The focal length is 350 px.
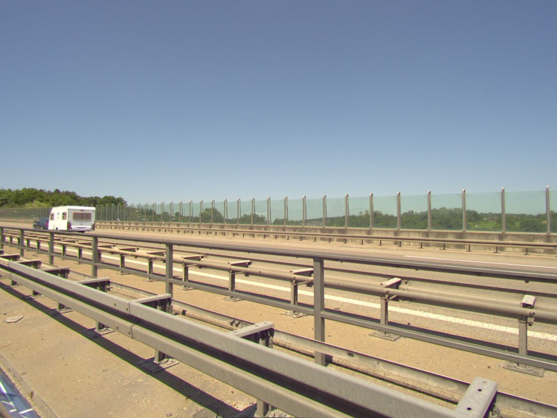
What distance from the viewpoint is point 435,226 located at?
72.9ft

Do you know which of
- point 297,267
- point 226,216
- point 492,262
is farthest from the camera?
point 226,216

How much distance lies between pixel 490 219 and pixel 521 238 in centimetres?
179

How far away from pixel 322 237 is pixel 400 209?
232 inches

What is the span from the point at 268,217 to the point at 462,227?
51.7ft

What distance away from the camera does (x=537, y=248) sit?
59.7 ft

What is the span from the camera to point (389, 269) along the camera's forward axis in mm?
11835

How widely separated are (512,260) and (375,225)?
30.5 feet

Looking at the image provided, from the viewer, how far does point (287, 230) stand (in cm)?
2960

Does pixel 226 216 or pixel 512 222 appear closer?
pixel 512 222

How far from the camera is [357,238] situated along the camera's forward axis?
2414 cm

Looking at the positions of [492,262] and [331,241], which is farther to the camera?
[331,241]

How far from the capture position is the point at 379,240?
2302cm

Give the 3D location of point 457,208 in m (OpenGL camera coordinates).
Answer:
(10.94, 0.05, -21.49)

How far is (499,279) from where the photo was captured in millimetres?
9604

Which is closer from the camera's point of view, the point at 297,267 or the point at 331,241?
the point at 297,267

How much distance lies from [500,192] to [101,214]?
94.9 ft

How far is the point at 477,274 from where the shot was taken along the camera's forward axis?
10.6 m

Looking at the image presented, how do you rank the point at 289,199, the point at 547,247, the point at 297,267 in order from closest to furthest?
the point at 297,267, the point at 547,247, the point at 289,199

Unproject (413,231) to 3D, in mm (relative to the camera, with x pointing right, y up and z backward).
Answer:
(8775, -1444, -22815)

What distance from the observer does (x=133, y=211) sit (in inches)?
1902

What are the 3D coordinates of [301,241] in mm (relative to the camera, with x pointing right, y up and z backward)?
(1806, -2520, -27733)

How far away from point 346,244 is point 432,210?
628 cm
